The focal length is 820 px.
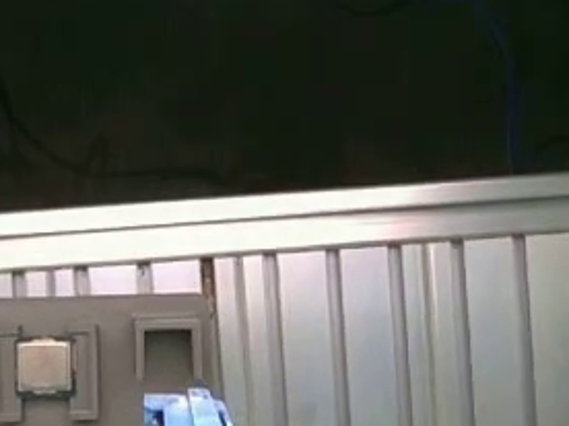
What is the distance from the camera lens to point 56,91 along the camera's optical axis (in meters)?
1.31

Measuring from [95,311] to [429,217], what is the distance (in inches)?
8.64

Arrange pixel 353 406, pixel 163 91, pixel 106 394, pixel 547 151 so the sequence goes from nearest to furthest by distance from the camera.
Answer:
1. pixel 106 394
2. pixel 353 406
3. pixel 163 91
4. pixel 547 151

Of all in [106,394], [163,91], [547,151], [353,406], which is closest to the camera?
[106,394]

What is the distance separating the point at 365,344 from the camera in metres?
0.53

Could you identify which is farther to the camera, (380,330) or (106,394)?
(380,330)

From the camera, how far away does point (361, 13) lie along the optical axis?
4.615 feet

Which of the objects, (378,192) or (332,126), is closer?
(378,192)

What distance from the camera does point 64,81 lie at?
131.8cm

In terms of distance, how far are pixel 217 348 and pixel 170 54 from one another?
0.92 meters

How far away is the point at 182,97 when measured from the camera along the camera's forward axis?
1.35 metres

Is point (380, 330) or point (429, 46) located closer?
point (380, 330)

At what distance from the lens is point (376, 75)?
1.41m

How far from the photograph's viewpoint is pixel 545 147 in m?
1.45

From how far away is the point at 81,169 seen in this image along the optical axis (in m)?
1.31

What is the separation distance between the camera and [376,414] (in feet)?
1.73

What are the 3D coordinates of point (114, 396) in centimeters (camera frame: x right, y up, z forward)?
(-10.4, -11.3, 49.0)

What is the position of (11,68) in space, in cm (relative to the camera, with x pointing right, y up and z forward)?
(-44.9, 24.0, 130.6)

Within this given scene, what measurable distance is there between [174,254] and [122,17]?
919 mm

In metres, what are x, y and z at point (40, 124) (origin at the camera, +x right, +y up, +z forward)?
(-0.401, 0.147, 1.307)

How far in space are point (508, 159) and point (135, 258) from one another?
3.419 feet

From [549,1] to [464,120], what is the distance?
245mm

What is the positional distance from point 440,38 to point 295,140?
29.6cm
